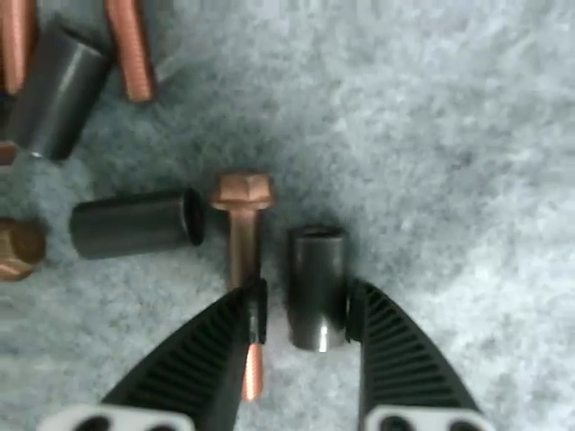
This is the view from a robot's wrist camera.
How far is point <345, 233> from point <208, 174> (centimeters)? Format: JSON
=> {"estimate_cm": 4.6}
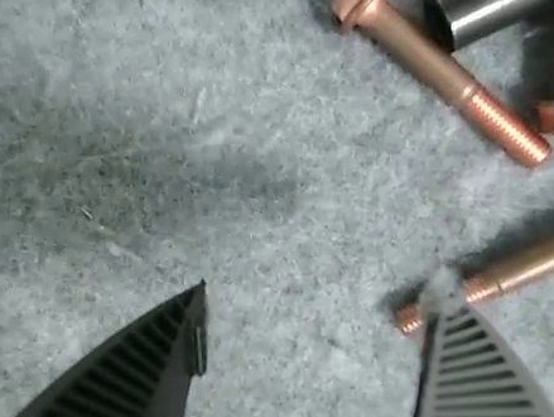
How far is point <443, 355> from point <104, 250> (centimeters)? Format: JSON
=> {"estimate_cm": 11.8}
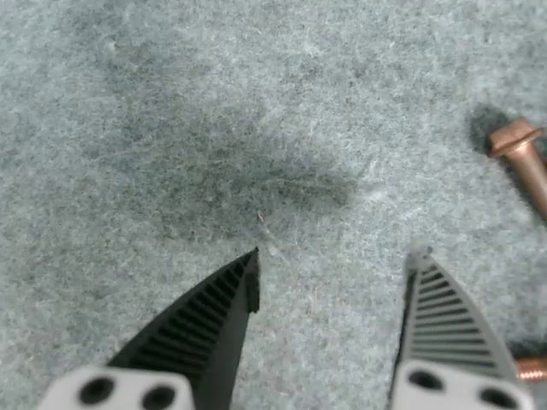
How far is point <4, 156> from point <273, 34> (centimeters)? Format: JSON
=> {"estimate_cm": 13.6}
